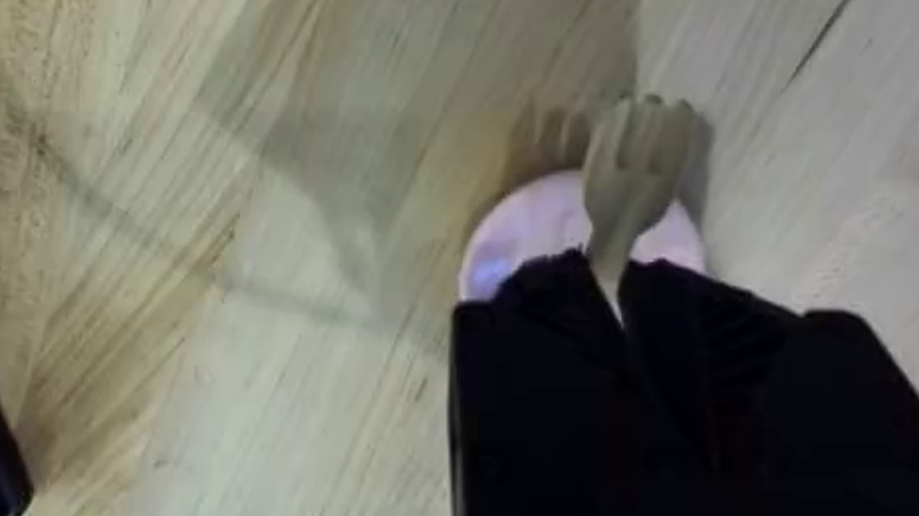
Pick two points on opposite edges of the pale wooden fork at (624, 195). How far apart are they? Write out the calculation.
Actual size: about 2.3 cm
Endpoints: (585, 181), (665, 211)
Apparent size = sqrt((665 - 585)^2 + (211 - 181)^2) = 85 px
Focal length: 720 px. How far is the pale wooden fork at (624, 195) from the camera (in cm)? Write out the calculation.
Depth = focal length * actual size / apparent size = 720 * 2.3 / 85 = 19.5 cm
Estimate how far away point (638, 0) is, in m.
0.21
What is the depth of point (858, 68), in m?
0.22
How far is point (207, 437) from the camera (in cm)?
26.8
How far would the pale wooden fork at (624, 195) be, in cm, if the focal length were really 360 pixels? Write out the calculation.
Depth = focal length * actual size / apparent size = 360 * 2.3 / 85 = 9.7 cm
